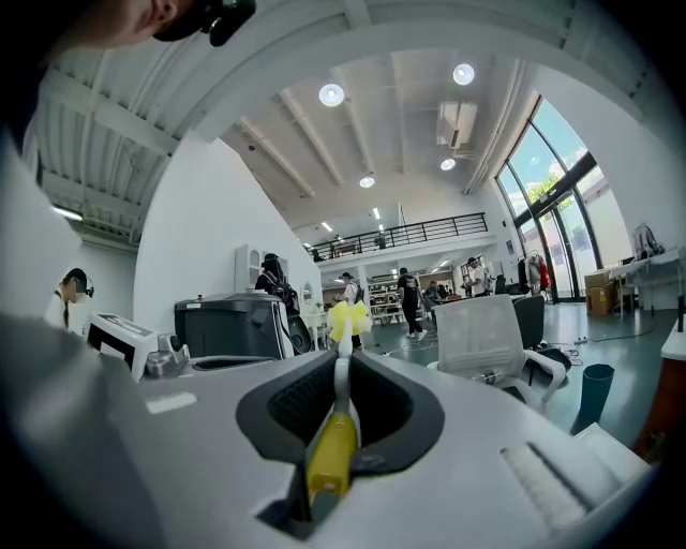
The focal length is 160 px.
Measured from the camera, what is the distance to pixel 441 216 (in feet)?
17.592

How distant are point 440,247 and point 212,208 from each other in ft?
20.070

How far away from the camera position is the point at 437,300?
11.898 feet

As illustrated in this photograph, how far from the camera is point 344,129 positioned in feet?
13.244

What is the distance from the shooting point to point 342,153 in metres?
4.964

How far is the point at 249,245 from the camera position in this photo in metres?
2.108

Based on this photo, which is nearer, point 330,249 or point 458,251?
point 458,251

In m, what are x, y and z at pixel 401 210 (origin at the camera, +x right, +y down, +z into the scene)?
(2.130, -2.383, 5.846)

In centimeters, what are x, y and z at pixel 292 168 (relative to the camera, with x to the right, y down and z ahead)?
(-199.3, -381.2, 519.7)

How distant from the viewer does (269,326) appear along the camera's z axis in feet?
2.934

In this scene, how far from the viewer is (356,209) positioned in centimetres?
612.1

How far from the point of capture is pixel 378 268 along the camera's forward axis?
6.207 meters

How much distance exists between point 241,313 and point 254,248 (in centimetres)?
177.4

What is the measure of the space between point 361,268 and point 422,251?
2288 mm

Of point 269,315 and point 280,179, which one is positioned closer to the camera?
point 269,315

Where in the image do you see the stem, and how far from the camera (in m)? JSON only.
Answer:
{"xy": [341, 370], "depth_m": 0.098}

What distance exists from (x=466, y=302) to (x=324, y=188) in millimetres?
7035

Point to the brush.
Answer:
[333,456]

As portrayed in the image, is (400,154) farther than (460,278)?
No
